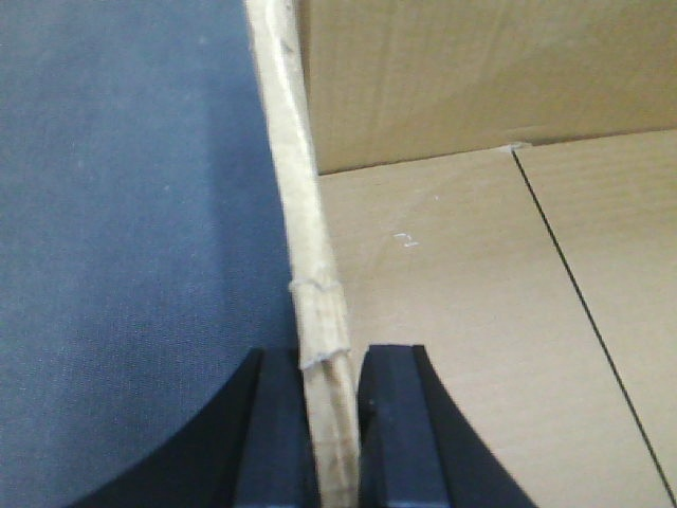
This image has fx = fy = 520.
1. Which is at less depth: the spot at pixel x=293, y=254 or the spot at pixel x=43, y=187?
the spot at pixel x=293, y=254
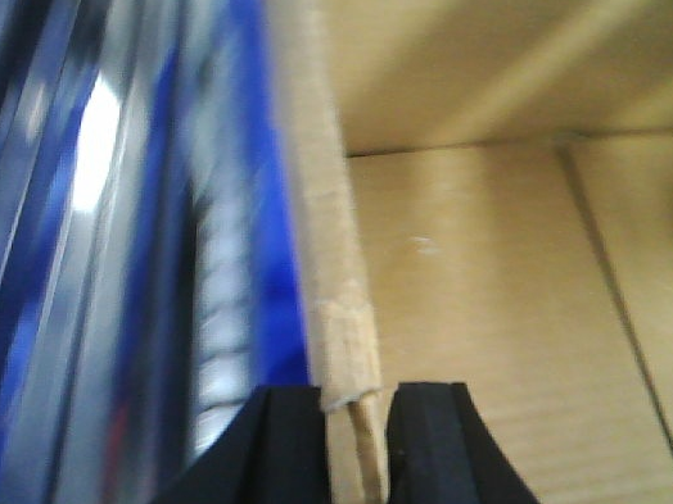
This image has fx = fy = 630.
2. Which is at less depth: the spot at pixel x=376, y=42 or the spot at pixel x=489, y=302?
the spot at pixel x=376, y=42
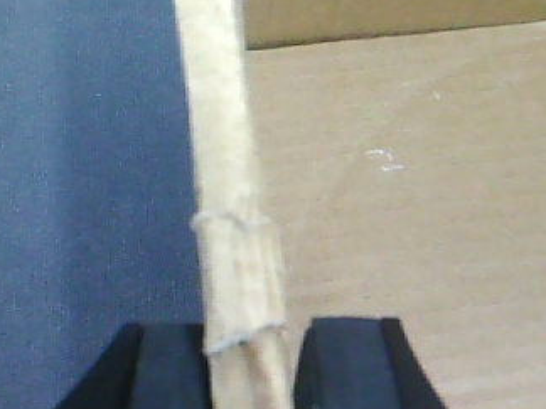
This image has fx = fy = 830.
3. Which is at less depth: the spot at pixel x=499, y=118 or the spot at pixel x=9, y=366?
the spot at pixel x=499, y=118
